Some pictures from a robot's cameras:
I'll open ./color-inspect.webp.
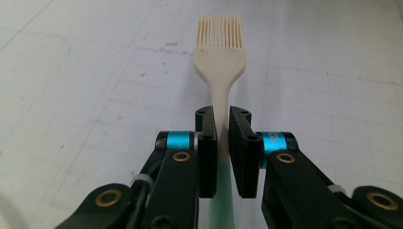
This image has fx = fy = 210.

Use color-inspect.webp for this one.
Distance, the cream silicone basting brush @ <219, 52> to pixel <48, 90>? 14.9 centimetres
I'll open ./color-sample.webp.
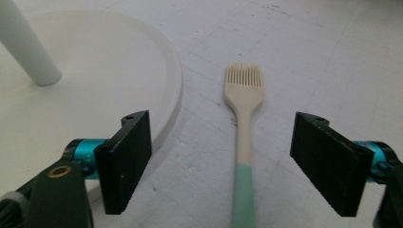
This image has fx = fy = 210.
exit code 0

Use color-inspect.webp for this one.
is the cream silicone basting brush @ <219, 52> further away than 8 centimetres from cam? yes
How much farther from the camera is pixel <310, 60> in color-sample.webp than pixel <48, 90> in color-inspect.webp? 3.5 centimetres
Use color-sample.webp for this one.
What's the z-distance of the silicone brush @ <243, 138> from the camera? 14.7 centimetres
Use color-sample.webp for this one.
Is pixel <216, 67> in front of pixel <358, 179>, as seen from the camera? no
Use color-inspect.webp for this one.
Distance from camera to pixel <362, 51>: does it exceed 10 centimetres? yes
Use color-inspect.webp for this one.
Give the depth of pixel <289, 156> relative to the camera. 7.1 centimetres
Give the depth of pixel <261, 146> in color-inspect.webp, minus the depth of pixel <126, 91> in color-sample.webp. -8.1 centimetres
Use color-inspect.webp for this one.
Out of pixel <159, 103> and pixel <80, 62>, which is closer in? pixel <159, 103>
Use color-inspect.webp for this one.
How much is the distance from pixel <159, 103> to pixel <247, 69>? 7.9 centimetres
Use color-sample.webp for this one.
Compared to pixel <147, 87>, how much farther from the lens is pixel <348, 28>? 8.8 centimetres
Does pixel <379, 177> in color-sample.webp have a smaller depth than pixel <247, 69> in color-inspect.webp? yes
